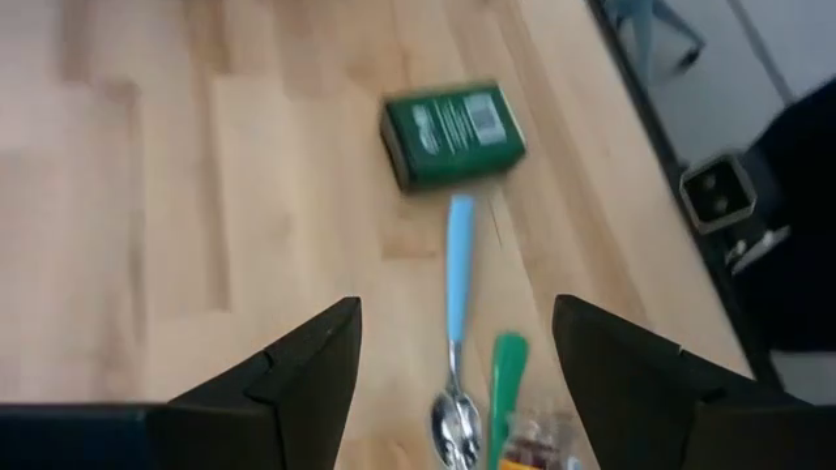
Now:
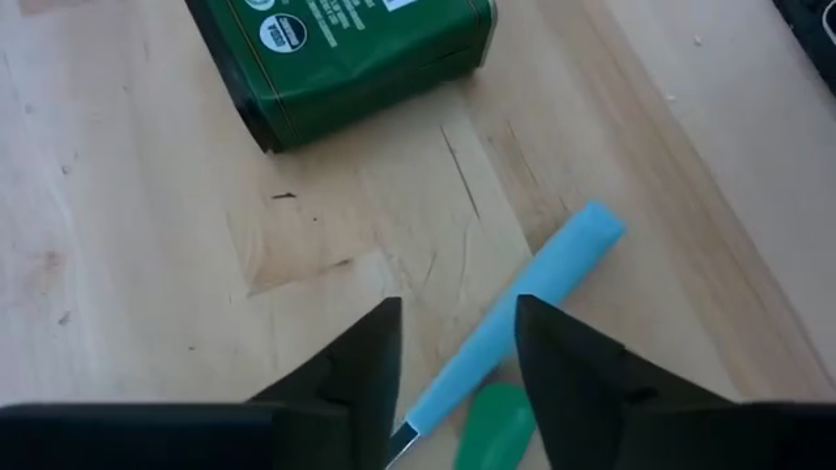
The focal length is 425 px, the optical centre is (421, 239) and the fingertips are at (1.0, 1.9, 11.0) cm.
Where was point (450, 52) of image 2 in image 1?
[500, 165]
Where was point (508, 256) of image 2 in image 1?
[514, 270]
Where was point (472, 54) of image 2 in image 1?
[508, 165]
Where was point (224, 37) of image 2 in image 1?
[405, 136]
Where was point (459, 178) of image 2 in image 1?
[494, 225]
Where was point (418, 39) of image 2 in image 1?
[489, 157]
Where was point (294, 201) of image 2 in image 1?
[410, 220]
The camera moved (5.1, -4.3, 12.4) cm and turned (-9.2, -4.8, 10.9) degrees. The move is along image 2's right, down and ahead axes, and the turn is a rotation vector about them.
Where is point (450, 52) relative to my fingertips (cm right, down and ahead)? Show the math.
Match in image 1: (500, 165)
Lens distortion: small
Corrected for the turn = (500, 165) rotated by (9.2, 4.8, -10.9) degrees = (519, 72)
Shift in x = 519 - 450 = 69 px
Pixels from centre = 519 - 421 = 98 px
Depth = (focal length × move right - pixels from centre × move ahead) / shift = (425 × 5.1 - 98 × 12.4) / 69 = (2167.5 - 1215.2) / 69 = 952.3 / 69 = 13.8 cm
Right of the camera = (x - centre x) × depth / focal length = (450 - 421) × 13.8 / 425 = 0.9 cm
Down from the camera = (y - centre y) × depth / focal length = (52 - 239) × 13.8 / 425 = -6.1 cm
From the fingertips = (right, down, depth) - fingertips = (0.9, -6.1, 13.8) - (1.0, 1.9, 11.0) = (-0.1, -8.0, 2.8) cm
Would the fingertips close on that exact spot? no
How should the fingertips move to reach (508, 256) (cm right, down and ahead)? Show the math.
Match in image 1: (514, 270)
Lens distortion: small
Corrected for the turn = (514, 270) rotated by (9.2, 4.8, -10.9) degrees = (550, 180)
Shift in y = 180 - 256 = -76 px
Pixels from centre = 180 - 239 = -59 px
Depth = (focal length × move down - pixels from centre × move ahead) / shift = (425 × (-4.3) - (-59) × 12.4) / (-76) = (-1827.5 - (-731.6)) / (-76) = -1095.9 / (-76) = 14.4 cm
Right of the camera = (x - centre x) × depth / focal length = (508 - 421) × 14.4 / 425 = 2.9 cm
Down from the camera = (y - centre y) × depth / focal length = (256 - 239) × 14.4 / 425 = 0.6 cm
From the fingertips = (right, down, depth) - fingertips = (2.9, 0.6, 14.4) - (1.0, 1.9, 11.0) = (1.9, -1.3, 3.4) cm
Would the fingertips close on that exact spot? no
